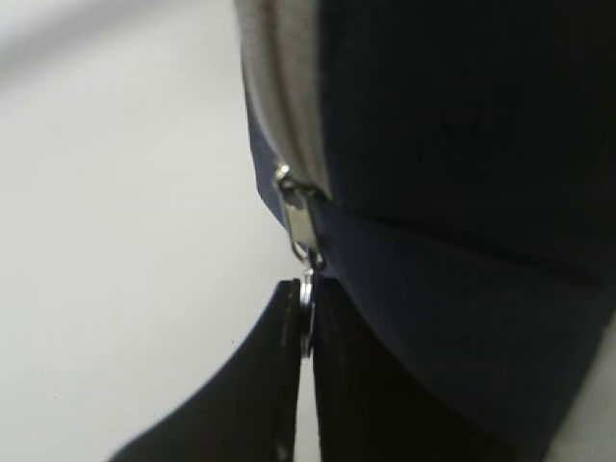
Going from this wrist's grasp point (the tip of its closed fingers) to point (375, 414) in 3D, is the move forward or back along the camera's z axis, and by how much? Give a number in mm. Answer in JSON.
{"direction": "back", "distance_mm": 56}

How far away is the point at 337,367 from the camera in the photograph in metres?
0.079

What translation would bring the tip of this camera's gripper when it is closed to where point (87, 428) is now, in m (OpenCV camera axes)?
(-0.078, 0.051, 0.047)

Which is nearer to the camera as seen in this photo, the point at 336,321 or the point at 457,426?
the point at 457,426

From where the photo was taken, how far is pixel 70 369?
0.603ft

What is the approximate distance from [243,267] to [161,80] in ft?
0.522

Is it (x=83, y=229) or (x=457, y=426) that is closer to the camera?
(x=457, y=426)

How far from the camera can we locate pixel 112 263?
214 millimetres

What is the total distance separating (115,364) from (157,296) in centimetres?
3.0

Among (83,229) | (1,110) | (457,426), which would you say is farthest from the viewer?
(1,110)

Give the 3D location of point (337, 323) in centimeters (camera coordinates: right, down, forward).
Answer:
(0.5, 2.2, 9.4)

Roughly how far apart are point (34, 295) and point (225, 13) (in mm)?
238

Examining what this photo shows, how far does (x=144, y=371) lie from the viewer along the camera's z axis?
180mm

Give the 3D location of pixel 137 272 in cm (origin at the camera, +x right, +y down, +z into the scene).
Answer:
(-7.6, 2.6, 20.9)

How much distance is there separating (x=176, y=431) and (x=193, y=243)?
0.525 ft

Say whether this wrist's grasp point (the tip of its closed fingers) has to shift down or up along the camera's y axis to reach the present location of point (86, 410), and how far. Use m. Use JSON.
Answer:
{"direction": "down", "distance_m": 0.046}

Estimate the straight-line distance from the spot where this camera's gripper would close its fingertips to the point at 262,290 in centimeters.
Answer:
7.8

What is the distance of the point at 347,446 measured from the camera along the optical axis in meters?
0.057

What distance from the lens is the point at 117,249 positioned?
219 millimetres

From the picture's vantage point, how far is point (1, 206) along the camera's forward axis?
245 mm

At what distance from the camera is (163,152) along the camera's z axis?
0.847ft

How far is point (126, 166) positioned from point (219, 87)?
7.8cm

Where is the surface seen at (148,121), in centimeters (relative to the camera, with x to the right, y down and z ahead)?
(-9.4, -5.4, 27.7)

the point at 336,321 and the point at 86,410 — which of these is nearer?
the point at 336,321

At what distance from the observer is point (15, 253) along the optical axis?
224 millimetres

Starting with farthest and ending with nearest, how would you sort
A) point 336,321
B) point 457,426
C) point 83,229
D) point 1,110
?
point 1,110 > point 83,229 > point 336,321 > point 457,426
